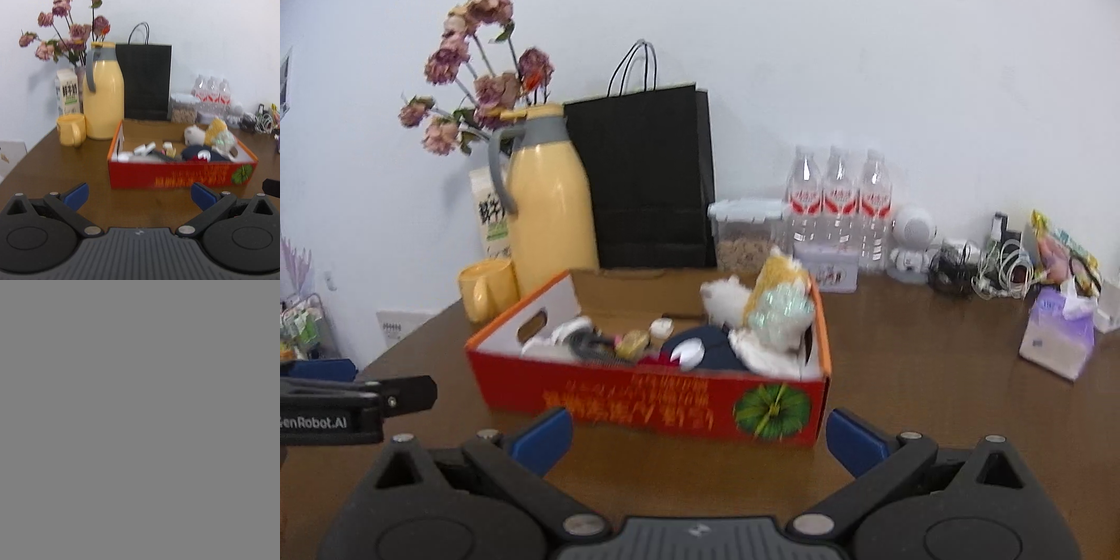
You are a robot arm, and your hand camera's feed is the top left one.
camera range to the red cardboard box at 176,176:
29.6 centimeters
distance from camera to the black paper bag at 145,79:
58.5 centimeters
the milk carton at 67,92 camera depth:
53.2 centimeters
